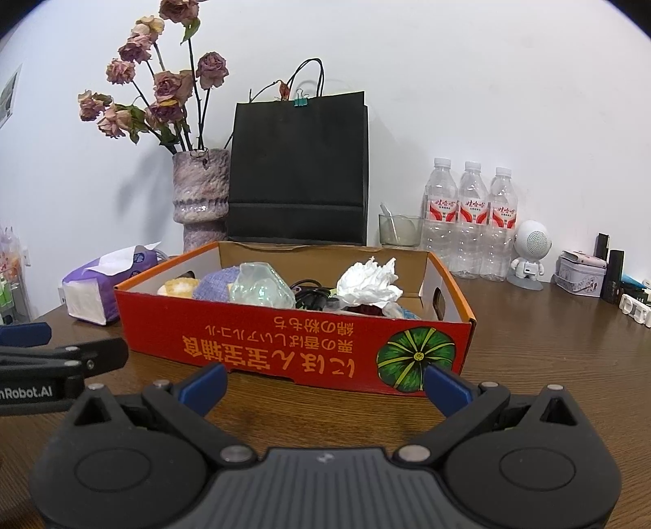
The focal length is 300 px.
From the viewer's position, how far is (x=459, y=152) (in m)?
0.522

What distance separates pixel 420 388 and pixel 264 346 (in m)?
0.129

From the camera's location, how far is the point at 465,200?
50.7cm

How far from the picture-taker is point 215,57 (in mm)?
390

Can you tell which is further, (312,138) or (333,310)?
(312,138)

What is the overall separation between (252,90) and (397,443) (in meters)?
0.706

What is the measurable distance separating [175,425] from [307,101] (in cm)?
55.5

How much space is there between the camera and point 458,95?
1.568ft

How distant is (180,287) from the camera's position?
0.984 ft

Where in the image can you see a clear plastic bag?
[263,287]

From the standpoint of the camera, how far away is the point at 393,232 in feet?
1.806

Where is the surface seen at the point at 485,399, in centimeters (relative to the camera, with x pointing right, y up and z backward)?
(4.7, -3.1, -7.6)

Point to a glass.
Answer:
(399, 230)

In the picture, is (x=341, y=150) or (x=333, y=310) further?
(x=341, y=150)

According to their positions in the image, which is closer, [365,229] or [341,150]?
[341,150]

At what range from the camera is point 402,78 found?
49.1cm

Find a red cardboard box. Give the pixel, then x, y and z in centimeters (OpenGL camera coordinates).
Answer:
(285, 346), at (-3.2, -4.1, -23.1)

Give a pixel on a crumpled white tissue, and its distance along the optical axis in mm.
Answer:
(368, 281), 269 mm

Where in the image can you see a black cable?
[311, 293]

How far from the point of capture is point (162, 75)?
37.0 centimetres

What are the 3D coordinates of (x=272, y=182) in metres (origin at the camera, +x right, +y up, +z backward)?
(-0.098, 0.201, -0.515)

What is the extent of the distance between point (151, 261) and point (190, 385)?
38.8 cm
